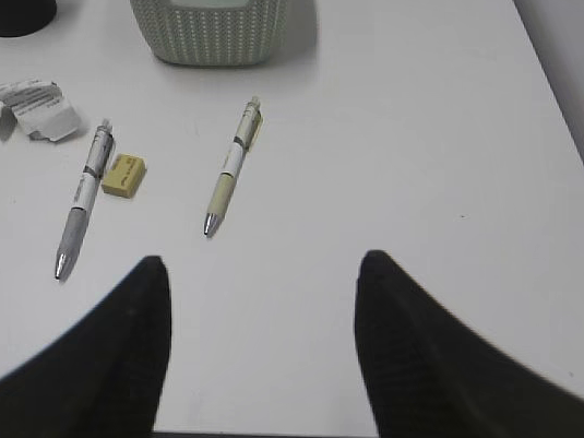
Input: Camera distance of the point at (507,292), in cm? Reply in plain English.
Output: The distance between the lens and the point at (507,292) is 38 cm.
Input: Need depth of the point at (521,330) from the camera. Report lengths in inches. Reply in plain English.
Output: The distance between the lens and the point at (521,330) is 14 in.
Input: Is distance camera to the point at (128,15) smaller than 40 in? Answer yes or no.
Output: yes
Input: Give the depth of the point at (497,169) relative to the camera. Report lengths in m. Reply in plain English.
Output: The point at (497,169) lies at roughly 0.44 m from the camera.
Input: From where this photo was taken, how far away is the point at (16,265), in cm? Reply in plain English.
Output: Looking through the camera, the point at (16,265) is about 37 cm away.
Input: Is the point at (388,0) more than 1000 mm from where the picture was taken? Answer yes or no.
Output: no
